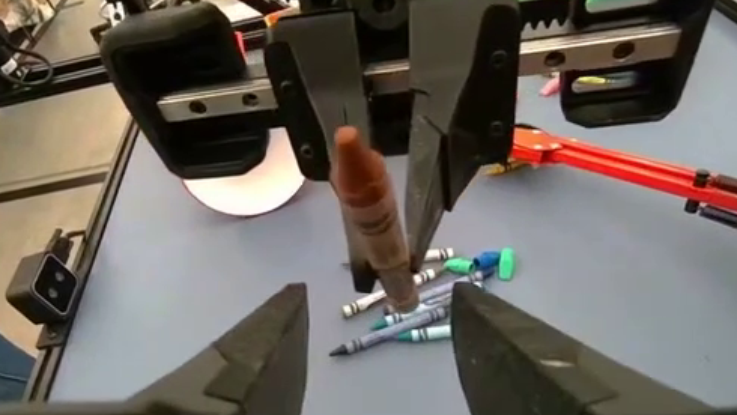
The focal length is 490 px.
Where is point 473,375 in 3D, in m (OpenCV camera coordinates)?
(0.020, 0.033, 0.096)

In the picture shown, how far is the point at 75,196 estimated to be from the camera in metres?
1.868

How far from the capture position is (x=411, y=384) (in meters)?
0.331

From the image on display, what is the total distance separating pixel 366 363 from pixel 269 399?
0.947 ft

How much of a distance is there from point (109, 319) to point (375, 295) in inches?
9.22

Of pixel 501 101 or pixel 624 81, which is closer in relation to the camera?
pixel 501 101

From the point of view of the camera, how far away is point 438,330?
13.81 inches

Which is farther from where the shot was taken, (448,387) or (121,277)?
(121,277)

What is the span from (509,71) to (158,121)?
122mm

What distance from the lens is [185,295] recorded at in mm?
413

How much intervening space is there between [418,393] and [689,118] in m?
0.370

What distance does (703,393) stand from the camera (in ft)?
1.000

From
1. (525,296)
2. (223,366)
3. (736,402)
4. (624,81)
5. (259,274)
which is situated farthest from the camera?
(259,274)

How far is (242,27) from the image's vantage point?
0.739 metres

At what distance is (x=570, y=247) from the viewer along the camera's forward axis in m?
0.394

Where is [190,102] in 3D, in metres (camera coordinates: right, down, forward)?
(-0.064, -0.038, 0.173)

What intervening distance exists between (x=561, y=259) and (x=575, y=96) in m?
0.236

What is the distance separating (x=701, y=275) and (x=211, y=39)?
1.205 feet

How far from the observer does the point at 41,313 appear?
15.18 inches

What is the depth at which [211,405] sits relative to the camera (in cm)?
5.6

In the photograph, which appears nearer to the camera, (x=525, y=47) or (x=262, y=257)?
(x=525, y=47)

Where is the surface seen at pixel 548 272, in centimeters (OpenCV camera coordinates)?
(13.6, 5.0, 38.0)

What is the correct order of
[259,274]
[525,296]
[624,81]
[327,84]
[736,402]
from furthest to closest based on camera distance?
[259,274] > [525,296] > [736,402] > [624,81] > [327,84]
